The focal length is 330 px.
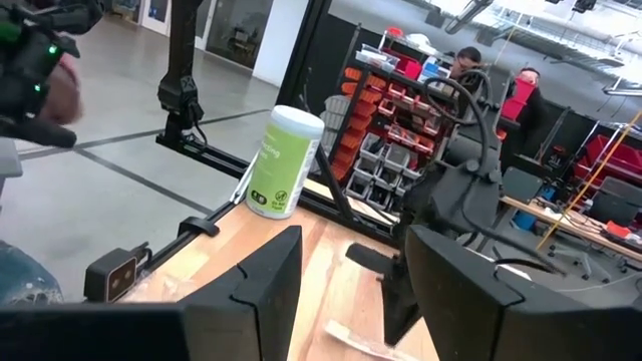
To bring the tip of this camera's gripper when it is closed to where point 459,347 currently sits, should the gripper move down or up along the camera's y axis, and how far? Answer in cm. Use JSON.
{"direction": "down", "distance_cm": 1.8}

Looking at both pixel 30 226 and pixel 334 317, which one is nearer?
pixel 334 317

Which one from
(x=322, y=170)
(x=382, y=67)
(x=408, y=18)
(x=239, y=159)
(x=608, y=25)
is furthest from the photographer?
(x=408, y=18)

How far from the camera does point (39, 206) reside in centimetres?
158.2

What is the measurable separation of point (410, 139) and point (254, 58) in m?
3.919

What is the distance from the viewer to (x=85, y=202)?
5.659 ft

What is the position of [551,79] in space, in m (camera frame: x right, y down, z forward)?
(3.134, -1.407, 4.386)

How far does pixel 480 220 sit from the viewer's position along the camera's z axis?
1.064 feet

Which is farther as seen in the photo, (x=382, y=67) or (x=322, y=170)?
(x=382, y=67)

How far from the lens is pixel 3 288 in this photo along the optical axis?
21.30 inches

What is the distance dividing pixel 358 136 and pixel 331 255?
2.060 meters

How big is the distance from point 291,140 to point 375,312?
1.073 ft

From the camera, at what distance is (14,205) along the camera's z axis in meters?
1.529

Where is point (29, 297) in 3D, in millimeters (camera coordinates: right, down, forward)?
(-515, 202, 563)

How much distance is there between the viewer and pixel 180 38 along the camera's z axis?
2.204 feet

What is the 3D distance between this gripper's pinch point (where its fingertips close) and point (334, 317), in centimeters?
40.4

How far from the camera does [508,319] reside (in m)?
0.055

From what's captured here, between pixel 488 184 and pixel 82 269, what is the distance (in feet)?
5.283

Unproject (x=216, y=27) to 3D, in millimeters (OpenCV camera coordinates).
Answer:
(-1724, -2511, 5215)

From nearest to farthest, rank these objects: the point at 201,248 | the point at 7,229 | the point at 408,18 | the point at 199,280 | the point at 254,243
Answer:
the point at 199,280 < the point at 201,248 < the point at 254,243 < the point at 7,229 < the point at 408,18

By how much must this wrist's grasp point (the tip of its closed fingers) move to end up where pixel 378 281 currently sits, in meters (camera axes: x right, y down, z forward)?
(0.092, 0.162, 0.482)

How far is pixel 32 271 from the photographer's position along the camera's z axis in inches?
23.40

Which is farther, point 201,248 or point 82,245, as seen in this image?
point 82,245

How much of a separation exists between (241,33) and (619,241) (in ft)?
17.431

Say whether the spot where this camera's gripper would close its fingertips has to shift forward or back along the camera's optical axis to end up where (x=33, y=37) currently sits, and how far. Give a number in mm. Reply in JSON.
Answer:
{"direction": "forward", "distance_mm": 239}

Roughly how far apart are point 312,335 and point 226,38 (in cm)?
568.3

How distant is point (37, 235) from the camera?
1424 mm
